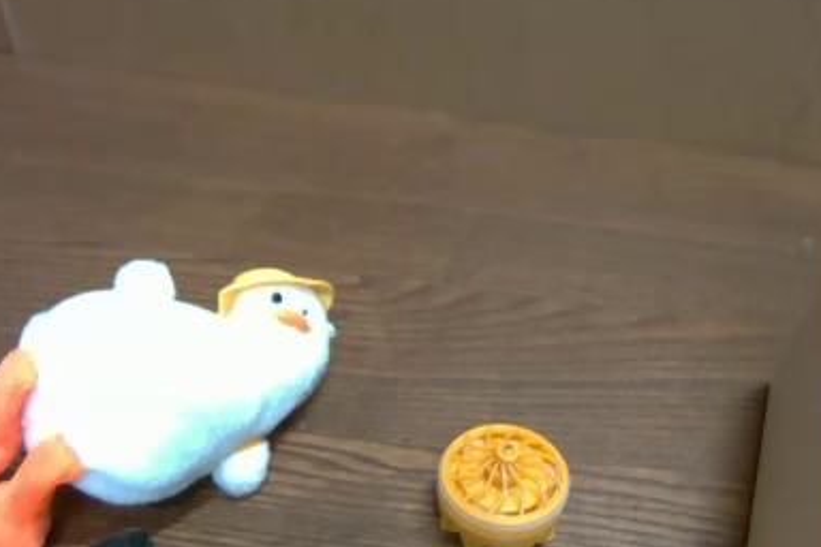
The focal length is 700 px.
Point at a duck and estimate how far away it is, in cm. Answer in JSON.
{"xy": [142, 392], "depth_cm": 23.5}
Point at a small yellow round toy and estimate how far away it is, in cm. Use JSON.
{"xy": [503, 466], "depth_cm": 27.6}
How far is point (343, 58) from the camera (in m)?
0.57
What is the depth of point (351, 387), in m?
0.33
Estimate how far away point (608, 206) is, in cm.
50.3
